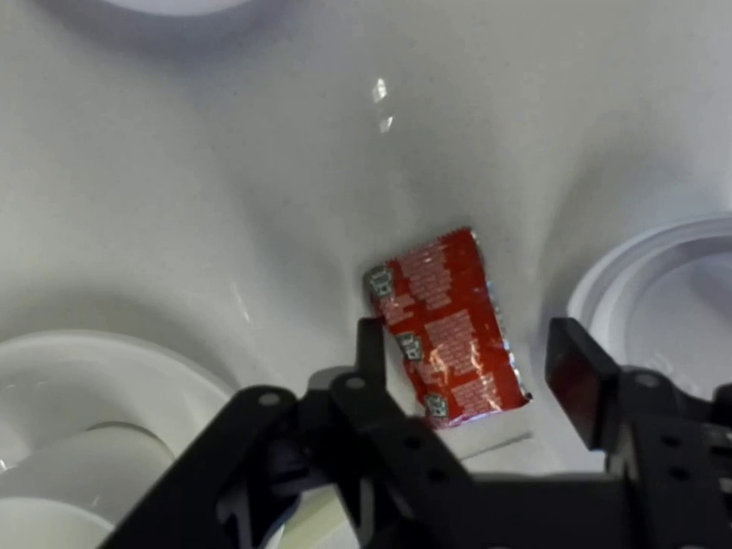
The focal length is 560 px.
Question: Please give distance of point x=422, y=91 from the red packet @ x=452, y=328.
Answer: around 6.8 centimeters

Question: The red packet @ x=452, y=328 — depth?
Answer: around 16.7 centimeters

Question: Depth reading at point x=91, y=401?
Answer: around 19.0 centimeters

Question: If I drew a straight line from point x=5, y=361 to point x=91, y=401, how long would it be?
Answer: around 2.9 centimeters

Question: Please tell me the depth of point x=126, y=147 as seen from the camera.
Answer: around 16.3 centimeters

